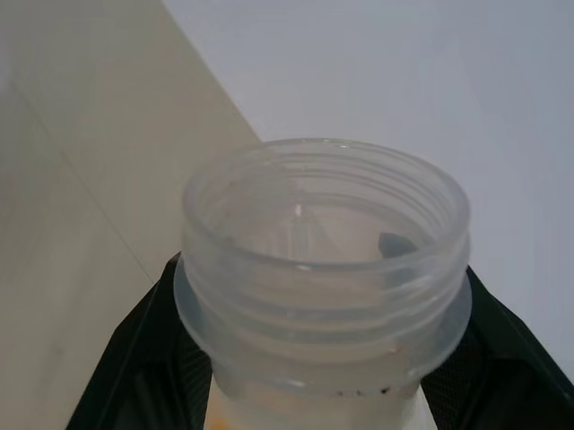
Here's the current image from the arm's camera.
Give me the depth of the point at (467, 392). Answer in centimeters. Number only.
6.5
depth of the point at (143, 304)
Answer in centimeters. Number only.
6.7
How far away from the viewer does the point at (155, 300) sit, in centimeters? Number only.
6.7
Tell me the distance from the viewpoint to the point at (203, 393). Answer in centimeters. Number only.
7.2
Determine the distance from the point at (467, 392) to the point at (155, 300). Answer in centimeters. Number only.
6.1
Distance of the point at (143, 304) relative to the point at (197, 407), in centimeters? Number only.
2.4
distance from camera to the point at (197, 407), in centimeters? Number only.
7.0
